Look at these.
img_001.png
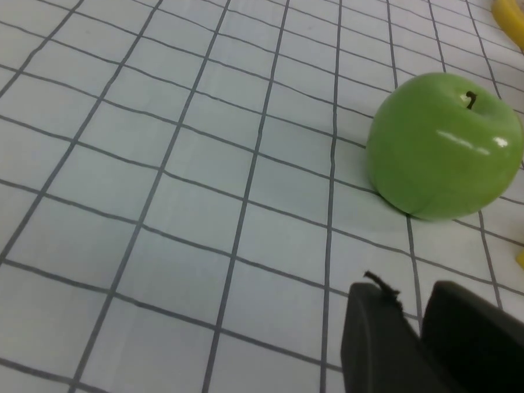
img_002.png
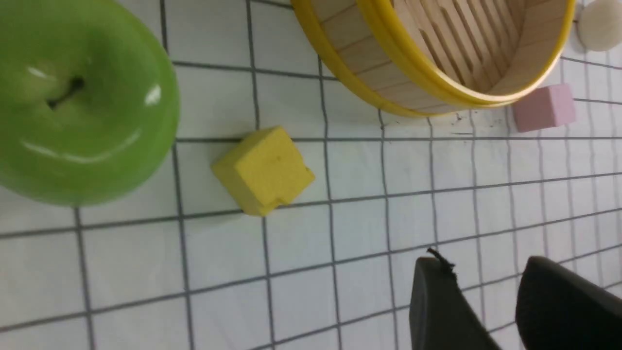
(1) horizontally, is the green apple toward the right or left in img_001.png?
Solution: right
